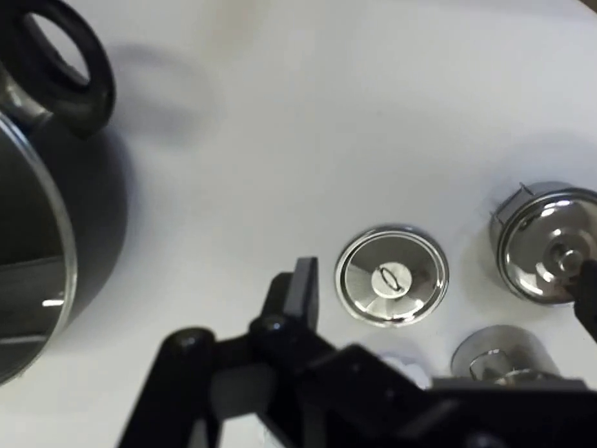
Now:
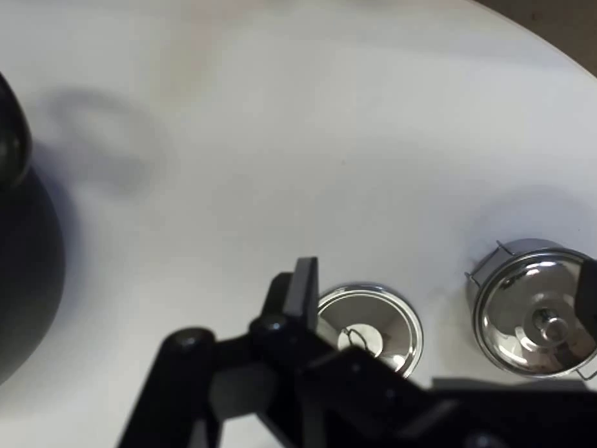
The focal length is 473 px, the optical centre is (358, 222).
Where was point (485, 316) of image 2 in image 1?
[507, 253]
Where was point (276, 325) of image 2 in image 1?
on the gripper
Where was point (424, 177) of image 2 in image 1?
[452, 126]
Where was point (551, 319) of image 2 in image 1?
[567, 252]
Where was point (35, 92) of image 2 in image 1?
hidden
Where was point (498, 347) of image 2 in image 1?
[519, 280]
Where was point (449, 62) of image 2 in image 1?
[478, 16]
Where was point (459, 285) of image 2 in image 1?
[482, 223]
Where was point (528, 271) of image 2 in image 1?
[546, 210]
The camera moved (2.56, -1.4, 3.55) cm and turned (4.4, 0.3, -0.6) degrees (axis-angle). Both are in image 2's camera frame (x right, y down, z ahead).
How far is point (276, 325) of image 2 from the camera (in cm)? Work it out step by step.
Same point in image 1: it moves with the camera, so can't triangulate
Estimated depth ~ 11.3 cm
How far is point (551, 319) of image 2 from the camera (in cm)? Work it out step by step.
Same point in image 1: (567, 252)
Lens distortion: small
Without the rotation = (567, 252) rotated by (-4.4, -0.3, 0.6) degrees = (565, 291)
Shift in y = 291 - 319 = -28 px
Pixels from centre = 291 - 222 = 69 px
Depth = (focal length * move down - pixels from centre * move ahead) / shift = (473 * (-1.4) - 69 * 3.55) / (-28) = (-662.2 - 244.95) / (-28) = -907.15 / (-28) = 32.4 cm
